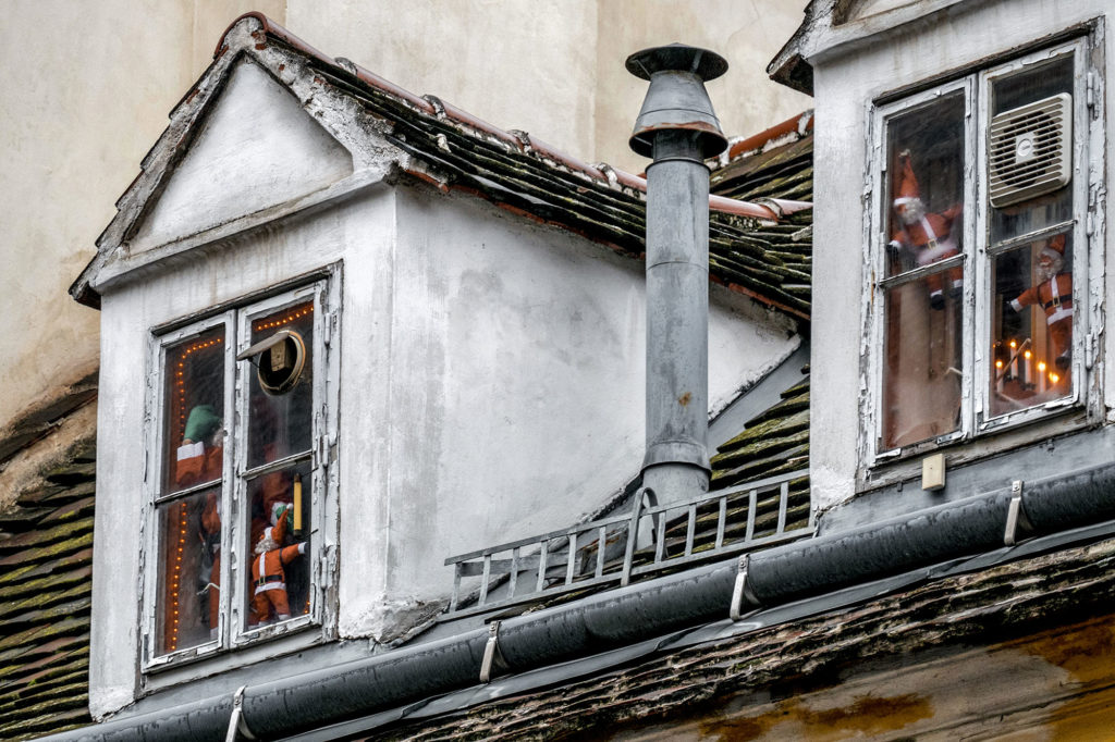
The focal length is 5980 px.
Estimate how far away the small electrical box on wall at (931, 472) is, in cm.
1669.4
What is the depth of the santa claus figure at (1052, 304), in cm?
1665.3
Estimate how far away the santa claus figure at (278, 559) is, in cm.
1983.8
